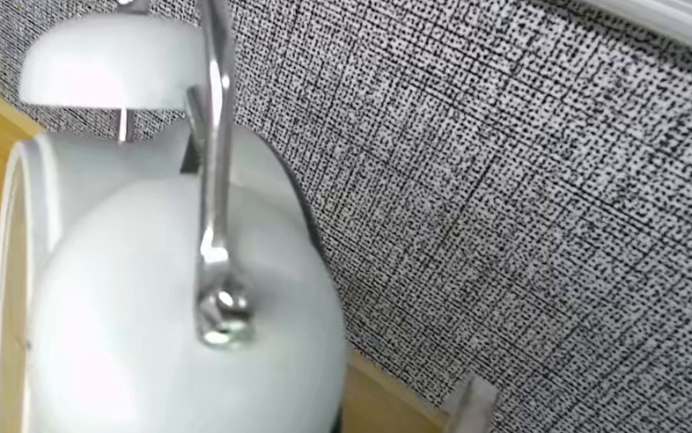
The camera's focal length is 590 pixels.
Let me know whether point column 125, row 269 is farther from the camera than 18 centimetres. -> no
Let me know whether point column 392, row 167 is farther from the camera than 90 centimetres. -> no
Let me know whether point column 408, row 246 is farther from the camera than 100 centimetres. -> no
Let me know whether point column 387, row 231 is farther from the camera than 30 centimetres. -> yes
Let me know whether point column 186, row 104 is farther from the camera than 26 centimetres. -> no
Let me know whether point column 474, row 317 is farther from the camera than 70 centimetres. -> no
